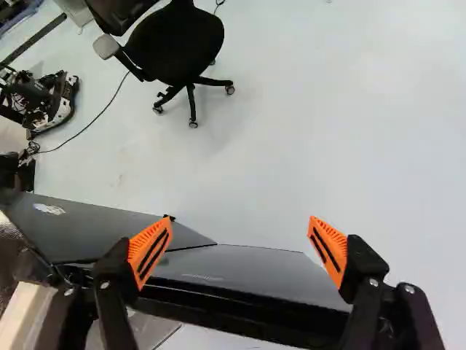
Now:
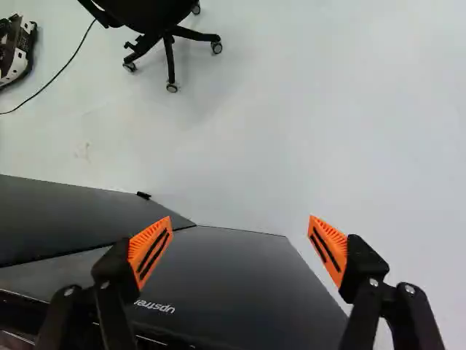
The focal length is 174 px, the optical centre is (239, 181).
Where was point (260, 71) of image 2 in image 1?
[268, 107]
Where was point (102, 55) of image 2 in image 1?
[135, 101]
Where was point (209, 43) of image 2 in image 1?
[223, 87]
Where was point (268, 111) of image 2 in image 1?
[277, 139]
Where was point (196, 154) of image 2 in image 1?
[215, 179]
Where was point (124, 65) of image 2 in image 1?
[154, 108]
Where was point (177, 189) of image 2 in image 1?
[198, 212]
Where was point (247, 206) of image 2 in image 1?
[263, 225]
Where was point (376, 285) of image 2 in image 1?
on the gripper
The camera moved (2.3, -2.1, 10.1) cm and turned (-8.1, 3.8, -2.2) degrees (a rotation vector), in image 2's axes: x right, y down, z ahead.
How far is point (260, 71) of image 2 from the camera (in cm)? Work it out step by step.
In image 1: (268, 107)
Lens distortion: small
Without the rotation = (268, 107) rotated by (8.1, -3.8, 2.2) degrees = (261, 78)
Disparity in y = 78 - 71 = 7 px, too small to triangulate
Depth by eye ≈ 104.7 cm
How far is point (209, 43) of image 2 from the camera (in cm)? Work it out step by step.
In image 1: (223, 87)
Lens distortion: small
Without the rotation = (223, 87) rotated by (8.1, -3.8, 2.2) degrees = (214, 51)
Disparity in y = 51 - 43 = 8 px, too small to triangulate
Depth by eye ≈ 112.9 cm
